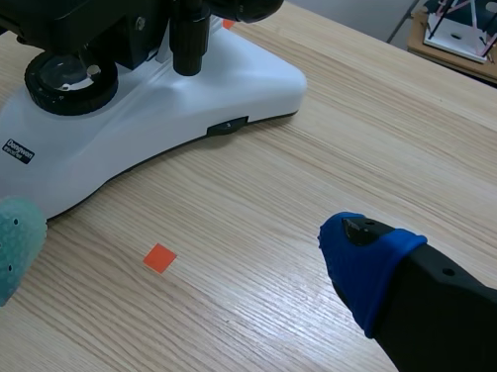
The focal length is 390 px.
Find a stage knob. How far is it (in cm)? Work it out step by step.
Position in the image: (190, 36)
Edge pixels: (169, 27), (209, 29)
Apparent span = sqrt((209 - 169)^2 + (29 - 27)^2) = 40 px
Actual span ≈ 2.6 cm
Depth = focal length * actual span / apparent span = 390 * 2.6 / 40 = 25.4 cm
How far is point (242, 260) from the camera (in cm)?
30.6
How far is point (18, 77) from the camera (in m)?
0.385
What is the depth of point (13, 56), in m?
0.399
